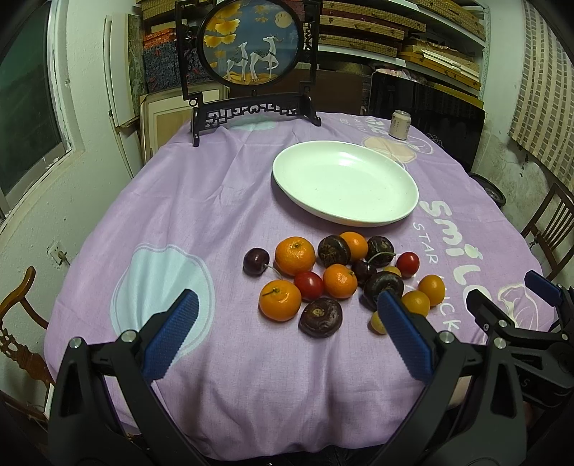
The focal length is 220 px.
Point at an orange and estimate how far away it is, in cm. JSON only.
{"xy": [280, 296], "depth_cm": 19.4}
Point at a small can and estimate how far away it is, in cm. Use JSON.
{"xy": [399, 128], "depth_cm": 58.4}
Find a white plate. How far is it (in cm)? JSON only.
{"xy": [345, 183], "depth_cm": 37.7}
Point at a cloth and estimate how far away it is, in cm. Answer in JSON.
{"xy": [248, 387], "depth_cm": 15.0}
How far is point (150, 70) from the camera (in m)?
1.022
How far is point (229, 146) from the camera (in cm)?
48.8
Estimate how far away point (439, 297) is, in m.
0.198
